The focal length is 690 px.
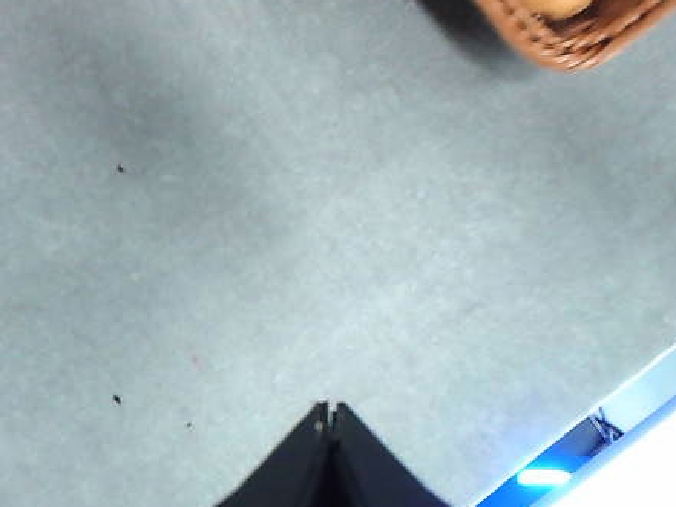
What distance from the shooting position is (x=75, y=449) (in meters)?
0.343

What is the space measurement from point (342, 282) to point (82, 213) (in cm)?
14.3

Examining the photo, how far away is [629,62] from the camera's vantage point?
425 millimetres

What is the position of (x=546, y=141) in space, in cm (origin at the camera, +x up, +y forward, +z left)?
(6.4, 40.8, -12.0)

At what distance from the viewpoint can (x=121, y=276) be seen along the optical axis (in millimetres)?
364

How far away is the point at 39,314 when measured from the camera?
35.5 centimetres

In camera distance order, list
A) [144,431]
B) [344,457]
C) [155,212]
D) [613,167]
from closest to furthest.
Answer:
[344,457]
[144,431]
[155,212]
[613,167]

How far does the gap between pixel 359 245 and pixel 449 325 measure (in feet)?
0.217

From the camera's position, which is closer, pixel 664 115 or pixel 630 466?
pixel 630 466

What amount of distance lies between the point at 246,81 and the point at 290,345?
15.0 cm

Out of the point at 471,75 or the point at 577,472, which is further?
the point at 471,75

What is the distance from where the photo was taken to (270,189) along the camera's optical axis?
0.383 metres

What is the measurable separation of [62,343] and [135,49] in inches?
6.56

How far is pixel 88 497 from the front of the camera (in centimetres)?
33.9

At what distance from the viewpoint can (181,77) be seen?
0.392 m

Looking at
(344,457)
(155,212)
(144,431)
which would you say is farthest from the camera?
(155,212)

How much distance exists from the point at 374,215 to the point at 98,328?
0.159 meters

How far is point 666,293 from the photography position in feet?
1.304

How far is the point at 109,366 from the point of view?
35.4 cm

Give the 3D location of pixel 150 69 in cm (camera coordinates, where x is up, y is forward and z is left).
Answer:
(10.2, 39.1, 10.4)

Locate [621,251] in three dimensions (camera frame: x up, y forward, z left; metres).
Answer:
(0.001, 0.400, -0.161)

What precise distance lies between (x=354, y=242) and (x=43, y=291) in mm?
165

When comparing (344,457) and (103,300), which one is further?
(103,300)
